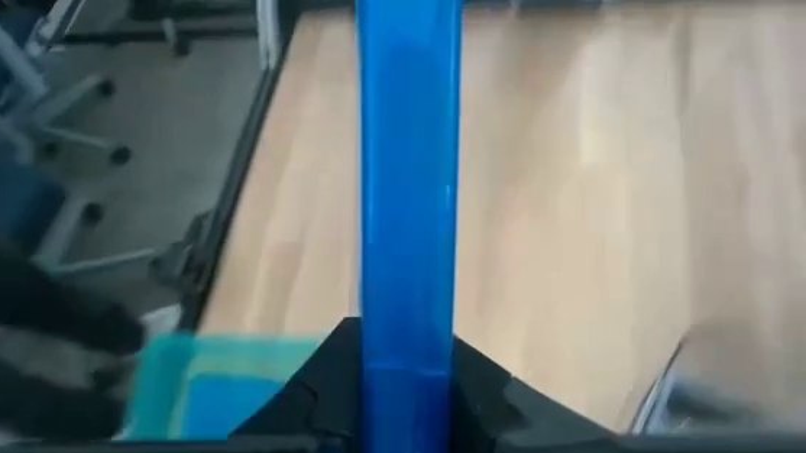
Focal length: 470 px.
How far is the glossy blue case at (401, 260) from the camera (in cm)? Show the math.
Real size ≈ 1.4 cm
Edges: (362, 260), (455, 260)
Size in pixels = 455 - 362 = 93 px
Depth = focal length * real size / size in pixels = 470 * 1.4 / 93 = 7.1 cm
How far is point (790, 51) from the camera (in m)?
0.49
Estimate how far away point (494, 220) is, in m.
0.48
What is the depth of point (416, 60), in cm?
6.6
